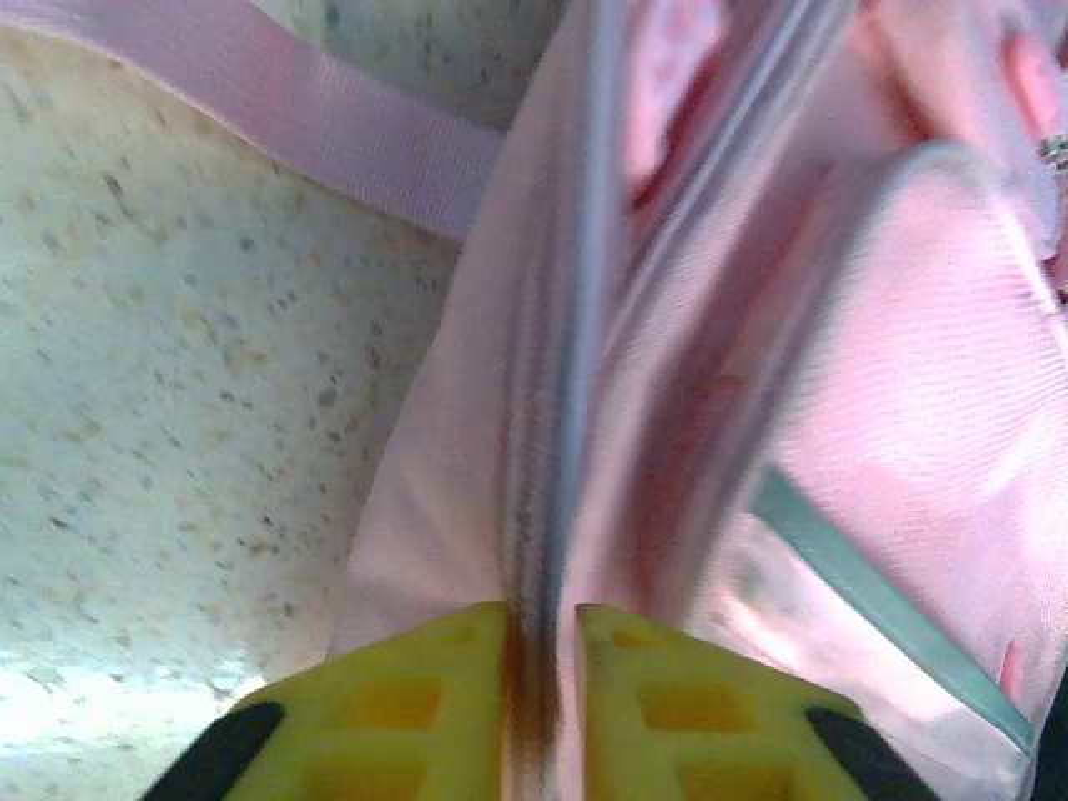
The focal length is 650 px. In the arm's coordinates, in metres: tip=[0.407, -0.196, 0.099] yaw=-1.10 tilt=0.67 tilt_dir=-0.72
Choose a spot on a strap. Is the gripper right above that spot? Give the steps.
Strap: at (351, 132)
Spot straight below the gripper: (542, 638)
Offset right in the image ≈ 0.007 m (measured parallel to the ground, though from here the point appears left of the landing spot)
Offset up in the image ≈ 0.080 m
Image right, in the arm's axes = (cos(yaw), sin(yaw)) = (cos(-1.10), sin(-1.10)) = (0.454, -0.891)
Image up, in the arm's axes = (-sin(yaw), cos(yaw)) = (0.891, 0.454)
Move = offset right * image right + offset up * image up = 0.007 * (0.454, -0.891) + 0.080 * (0.891, 0.454) = (0.074, 0.030) m
Goal = tip + move = (0.407, -0.196) + (0.074, 0.030) = (0.481, -0.166) m
Distance to move = sqrt(0.074^2 + 0.030^2) = 0.080 m
Lined up (within 0.02 m)? 0.080 >= 0.02, so no
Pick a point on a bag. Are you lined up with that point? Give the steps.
Bag: at (740, 391)
Spot straight below the gripper: (542, 638)
Offset right in the image ≈ 0.059 m
Offset up in the image ≈ 0.026 m
Image right, in the arm's axes = (cos(yaw), sin(yaw)) = (cos(-1.10), sin(-1.10)) = (0.454, -0.891)
Image up, in the arm's axes = (-sin(yaw), cos(yaw)) = (0.891, 0.454)
Move = offset right * image right + offset up * image up = 0.059 * (0.454, -0.891) + 0.026 * (0.891, 0.454) = (0.050, -0.041) m
Goal = tip + move = (0.407, -0.196) + (0.050, -0.041) = (0.457, -0.237) m
Distance to move = sqrt(0.050^2 + (-0.041)^2) = 0.065 m
Lined up (within 0.02 m)? 0.065 >= 0.02, so no
